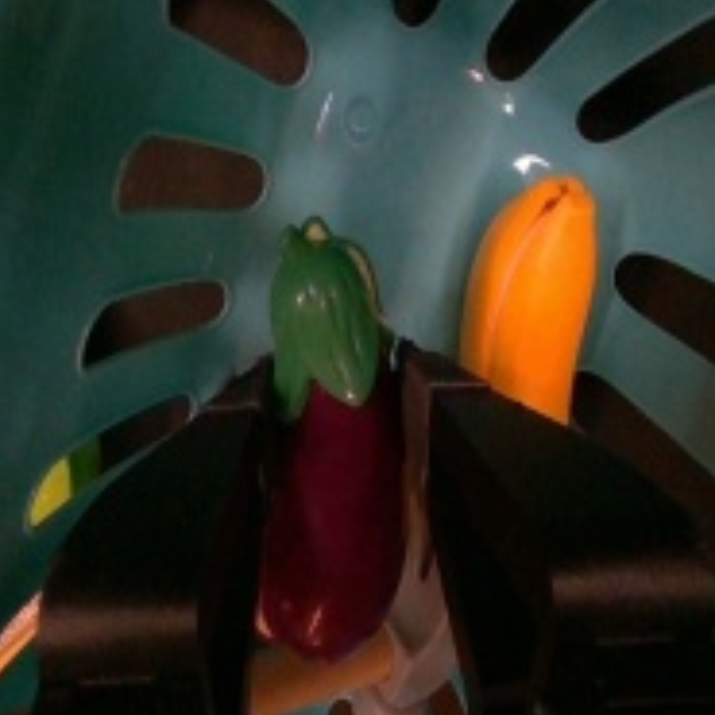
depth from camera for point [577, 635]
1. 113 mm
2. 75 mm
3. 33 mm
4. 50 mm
2
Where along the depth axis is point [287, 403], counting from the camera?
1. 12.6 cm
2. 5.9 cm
1
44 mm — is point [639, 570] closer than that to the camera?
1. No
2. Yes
1
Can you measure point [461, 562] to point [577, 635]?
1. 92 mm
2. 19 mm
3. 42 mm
3
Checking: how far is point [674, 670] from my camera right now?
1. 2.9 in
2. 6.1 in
1
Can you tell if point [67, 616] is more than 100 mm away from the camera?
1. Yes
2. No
2
